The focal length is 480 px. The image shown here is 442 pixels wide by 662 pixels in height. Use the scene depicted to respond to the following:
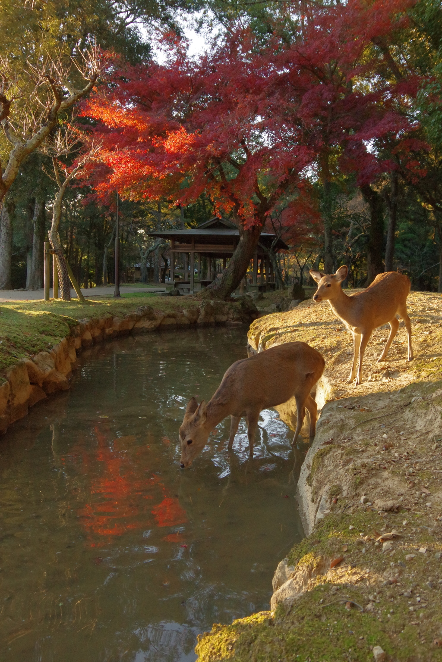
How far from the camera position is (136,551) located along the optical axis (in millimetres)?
4070

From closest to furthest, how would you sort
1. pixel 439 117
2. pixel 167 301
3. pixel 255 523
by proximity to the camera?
1. pixel 255 523
2. pixel 439 117
3. pixel 167 301

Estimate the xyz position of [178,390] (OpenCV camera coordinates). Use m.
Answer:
(-0.83, 1.18, 9.52)

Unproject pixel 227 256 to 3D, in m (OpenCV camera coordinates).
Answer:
(0.46, -5.12, 32.94)

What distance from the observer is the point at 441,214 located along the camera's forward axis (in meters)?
21.7

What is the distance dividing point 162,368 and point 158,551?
7.82 metres

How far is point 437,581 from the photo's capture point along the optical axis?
242 centimetres

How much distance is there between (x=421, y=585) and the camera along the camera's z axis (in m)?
2.41

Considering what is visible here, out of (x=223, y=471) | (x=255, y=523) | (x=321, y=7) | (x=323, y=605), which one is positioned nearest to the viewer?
(x=323, y=605)

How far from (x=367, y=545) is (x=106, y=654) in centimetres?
175

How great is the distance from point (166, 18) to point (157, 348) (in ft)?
60.8

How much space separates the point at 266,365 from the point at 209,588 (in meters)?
3.11

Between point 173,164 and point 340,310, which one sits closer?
point 340,310

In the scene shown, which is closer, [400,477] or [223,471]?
[400,477]

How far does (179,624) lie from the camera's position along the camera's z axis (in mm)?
3232

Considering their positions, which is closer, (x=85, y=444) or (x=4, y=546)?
(x=4, y=546)

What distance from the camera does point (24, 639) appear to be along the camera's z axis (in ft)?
10.2

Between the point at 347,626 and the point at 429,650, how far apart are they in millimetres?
348

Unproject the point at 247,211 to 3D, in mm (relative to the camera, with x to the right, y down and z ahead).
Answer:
(1062, -4716, 18953)

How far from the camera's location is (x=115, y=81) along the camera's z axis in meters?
19.1

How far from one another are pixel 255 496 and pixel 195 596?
5.64 ft

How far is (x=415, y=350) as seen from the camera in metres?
7.31

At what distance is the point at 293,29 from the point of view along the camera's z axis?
19.3 meters
